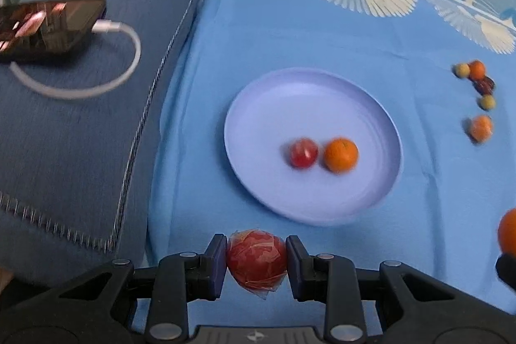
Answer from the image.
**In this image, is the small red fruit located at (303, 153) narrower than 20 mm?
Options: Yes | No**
No

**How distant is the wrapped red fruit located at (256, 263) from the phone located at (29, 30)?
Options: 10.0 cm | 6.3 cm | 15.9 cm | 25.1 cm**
25.1 cm

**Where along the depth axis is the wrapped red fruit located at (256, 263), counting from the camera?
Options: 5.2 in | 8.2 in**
5.2 in

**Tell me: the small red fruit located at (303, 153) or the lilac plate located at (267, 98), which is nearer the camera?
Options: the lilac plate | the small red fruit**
the small red fruit

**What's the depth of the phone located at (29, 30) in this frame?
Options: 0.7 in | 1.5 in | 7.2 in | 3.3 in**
7.2 in

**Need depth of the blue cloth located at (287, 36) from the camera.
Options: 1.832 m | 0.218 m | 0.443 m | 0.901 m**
0.443 m

